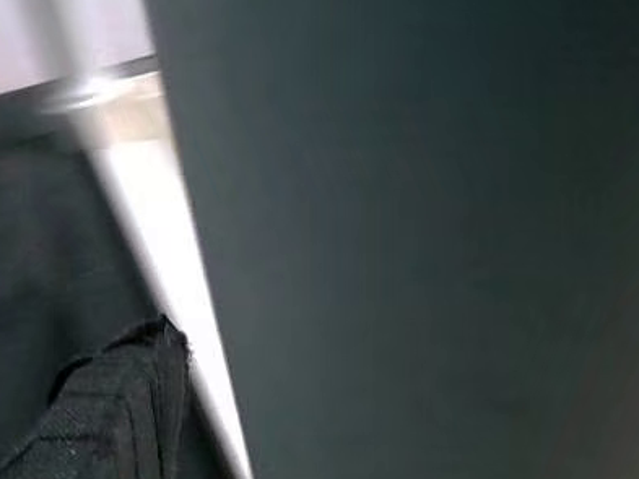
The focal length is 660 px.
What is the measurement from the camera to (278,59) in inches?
1.63

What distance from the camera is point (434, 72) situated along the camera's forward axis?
39mm

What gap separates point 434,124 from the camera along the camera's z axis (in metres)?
0.04

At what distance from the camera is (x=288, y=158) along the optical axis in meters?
0.04

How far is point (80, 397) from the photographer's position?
0.246 feet

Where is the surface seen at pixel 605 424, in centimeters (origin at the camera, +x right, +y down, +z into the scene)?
(2.2, 1.4, 5.0)

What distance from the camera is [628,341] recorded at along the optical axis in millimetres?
46

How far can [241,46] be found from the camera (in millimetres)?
42

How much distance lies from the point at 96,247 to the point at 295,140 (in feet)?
1.27

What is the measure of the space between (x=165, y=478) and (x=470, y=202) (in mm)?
61

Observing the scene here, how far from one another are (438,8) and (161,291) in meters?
0.31

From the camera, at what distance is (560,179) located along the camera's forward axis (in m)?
0.04

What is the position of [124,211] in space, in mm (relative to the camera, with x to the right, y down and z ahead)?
(-123, -17, 413)

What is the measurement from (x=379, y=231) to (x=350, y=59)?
0.01 metres

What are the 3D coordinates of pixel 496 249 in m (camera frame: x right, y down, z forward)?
(0.012, 0.001, 0.043)

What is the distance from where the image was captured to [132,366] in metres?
0.08
